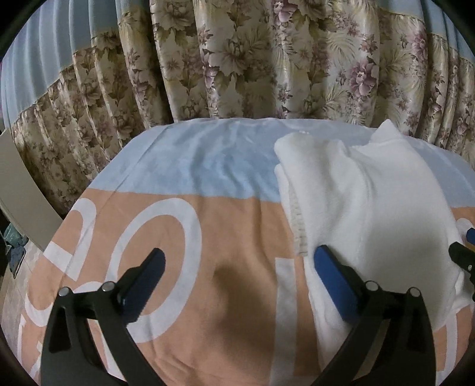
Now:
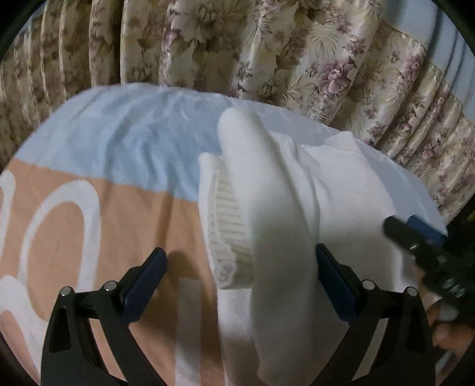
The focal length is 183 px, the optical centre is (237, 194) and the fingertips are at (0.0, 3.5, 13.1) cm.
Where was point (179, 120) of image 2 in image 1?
[246, 143]
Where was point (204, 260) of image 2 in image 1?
[293, 243]
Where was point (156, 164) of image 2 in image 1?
[238, 178]
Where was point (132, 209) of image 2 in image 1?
[227, 213]
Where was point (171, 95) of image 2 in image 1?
[231, 124]
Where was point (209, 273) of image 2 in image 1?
[299, 252]
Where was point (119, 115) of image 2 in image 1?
[191, 145]
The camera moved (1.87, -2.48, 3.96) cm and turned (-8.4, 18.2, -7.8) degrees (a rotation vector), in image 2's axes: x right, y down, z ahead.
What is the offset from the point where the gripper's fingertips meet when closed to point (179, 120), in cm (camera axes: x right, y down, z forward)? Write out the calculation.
Match in image 1: (246, 143)
Lens distortion: too large to triangulate
Depth ≈ 22.0 cm
Right of the camera ≈ -7.7 cm
Down from the camera ≈ -9.9 cm
Offset = (right, down, depth) - fingertips = (-7.7, -9.9, 22.0) - (0.0, 3.5, 13.1) = (-7.7, -13.4, 8.9) cm
Between the fingers? no
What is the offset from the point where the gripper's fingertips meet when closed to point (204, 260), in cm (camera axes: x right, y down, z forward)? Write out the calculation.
Match in image 1: (293, 243)
Lens distortion: small
Corrected for the turn = (293, 243) rotated by (8.4, -18.2, 7.8) degrees = (228, 216)
Shift in y = 216 - 260 = -44 px
Pixels from centre = 216 - 194 = 22 px
Depth = (focal length × move down - pixels from centre × move ahead) / shift = (183 × (-2.48) - 22 × 3.96) / (-44) = (-453.84 - 87.12) / (-44) = -540.96 / (-44) = 12.3 cm
Right of the camera ≈ -2.4 cm
Down from the camera ≈ 4.7 cm
Offset = (right, down, depth) - fingertips = (-2.4, 4.7, 12.3) - (0.0, 3.5, 13.1) = (-2.4, 1.2, -0.8) cm
Between the fingers? maybe
